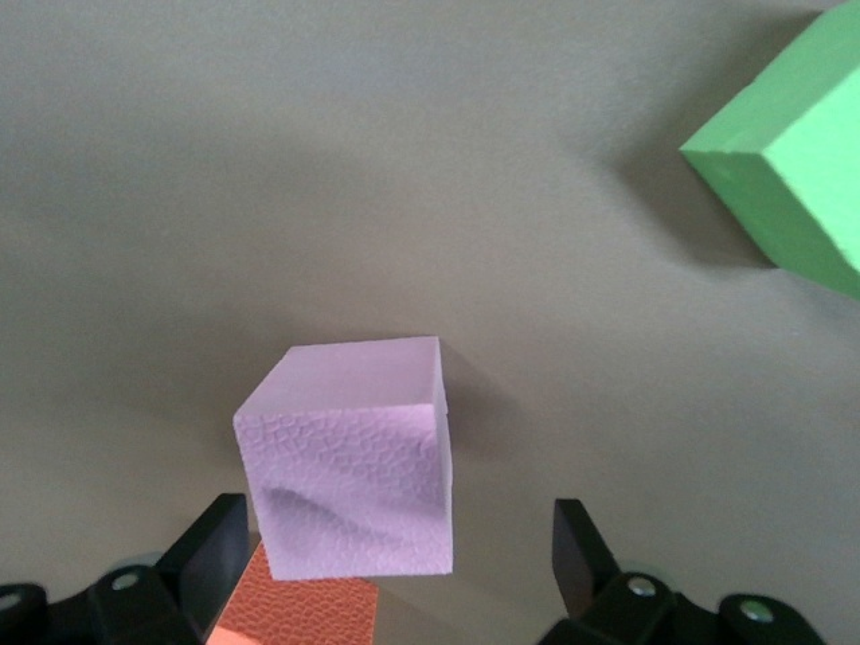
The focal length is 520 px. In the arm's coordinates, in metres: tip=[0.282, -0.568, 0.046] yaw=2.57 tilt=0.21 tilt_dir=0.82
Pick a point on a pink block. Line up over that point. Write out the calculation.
Pink block: pixel (341, 433)
Where the gripper would land: (401, 525)
Offset right in the image ≈ -0.015 m
Offset up in the image ≈ 0.037 m
Image right, in the arm's axes = (cos(yaw), sin(yaw)) = (cos(2.57), sin(2.57)) = (-0.841, 0.541)
Image up, in the arm's axes = (-sin(yaw), cos(yaw)) = (-0.541, -0.841)
Move = offset right × image right + offset up × image up = -0.015 × (-0.841, 0.541) + 0.037 × (-0.541, -0.841) = (-0.007, -0.039) m
Target = tip + move = (0.282, -0.568) + (-0.007, -0.039) = (0.275, -0.607) m
Distance to move = √((-0.007)² + (-0.039)²) = 0.040 m
Already lined up (within 0.02 m)? 0.040 ≥ 0.02, so no
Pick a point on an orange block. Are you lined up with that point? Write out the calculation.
Orange block: pixel (266, 612)
Where the gripper would land: (401, 525)
Offset right in the image ≈ -0.055 m
Offset up in the image ≈ -0.051 m
Image right, in the arm's axes = (cos(yaw), sin(yaw)) = (cos(2.57), sin(2.57)) = (-0.841, 0.541)
Image up, in the arm's axes = (-sin(yaw), cos(yaw)) = (-0.541, -0.841)
Move = offset right × image right + offset up × image up = -0.055 × (-0.841, 0.541) + (-0.051) × (-0.541, -0.841) = (0.074, 0.013) m
Target = tip + move = (0.282, -0.568) + (0.074, 0.013) = (0.356, -0.555) m
Distance to move = √(0.074² + 0.013²) = 0.075 m
Lined up (within 0.02 m)? 0.075 ≥ 0.02, so no
